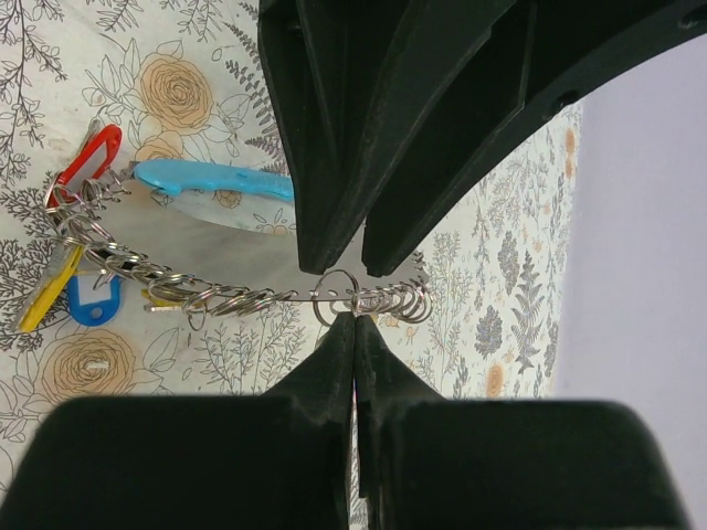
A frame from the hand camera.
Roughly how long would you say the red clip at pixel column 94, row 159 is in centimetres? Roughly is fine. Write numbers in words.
four centimetres
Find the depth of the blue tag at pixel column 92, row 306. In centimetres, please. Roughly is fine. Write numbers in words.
twenty centimetres
